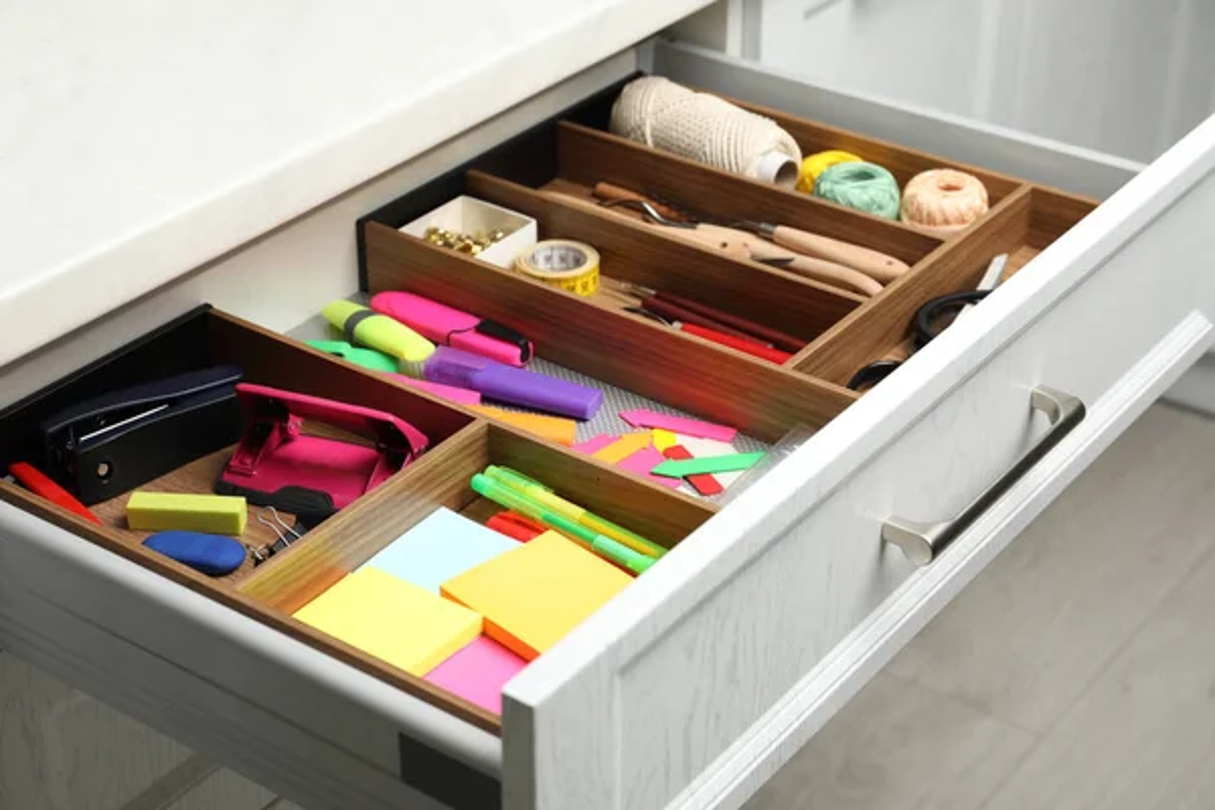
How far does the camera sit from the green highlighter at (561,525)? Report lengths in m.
1.353 m
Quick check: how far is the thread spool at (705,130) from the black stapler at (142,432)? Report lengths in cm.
45.9 cm
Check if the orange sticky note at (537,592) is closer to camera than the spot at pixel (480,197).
Yes
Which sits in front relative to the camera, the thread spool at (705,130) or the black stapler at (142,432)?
The black stapler
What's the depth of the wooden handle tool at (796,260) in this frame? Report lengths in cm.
157.6 cm
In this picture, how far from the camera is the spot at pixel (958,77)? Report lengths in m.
2.127 m
